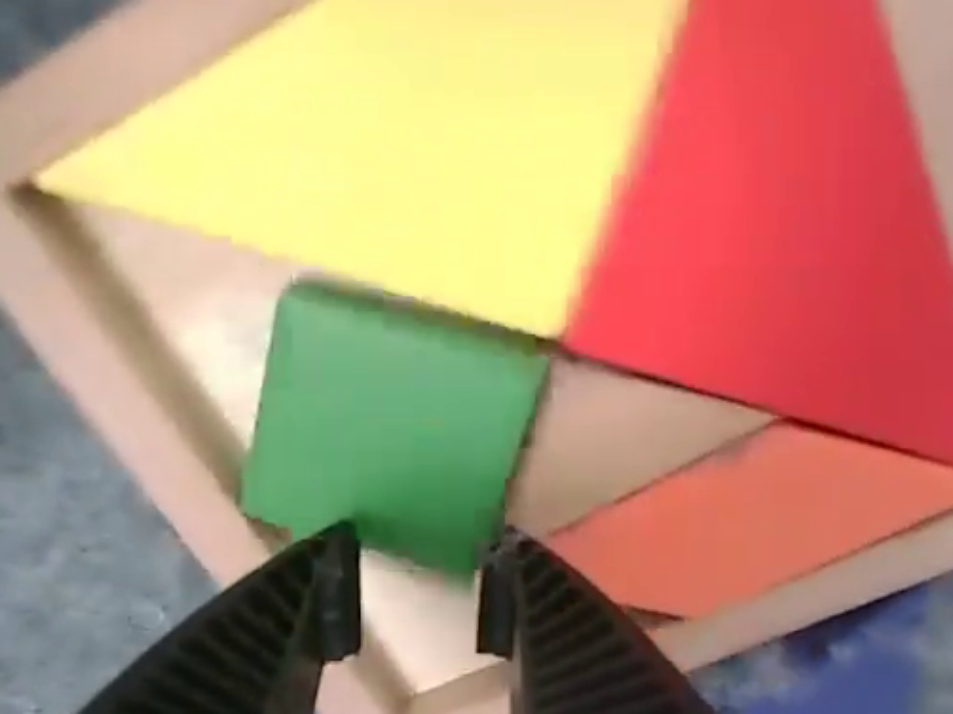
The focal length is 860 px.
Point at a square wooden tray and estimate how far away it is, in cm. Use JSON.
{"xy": [92, 340], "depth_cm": 11.5}
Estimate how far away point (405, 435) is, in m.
0.118
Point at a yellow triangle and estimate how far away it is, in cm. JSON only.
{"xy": [395, 135], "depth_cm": 10.2}
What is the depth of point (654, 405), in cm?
12.2
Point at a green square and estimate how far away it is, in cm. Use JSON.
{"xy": [384, 428], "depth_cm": 11.8}
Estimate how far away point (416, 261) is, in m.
0.109
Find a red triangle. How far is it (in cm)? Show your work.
Location: (773, 209)
Edge pixels: (781, 415), (892, 49)
Apparent size = sqrt((892 - 781)^2 + (415 - 49)^2) = 382 px
Actual size ≈ 4.7 cm
Distance from the camera = focal length * actual size / apparent size = 860 * 4.7 / 382 = 10.6 cm
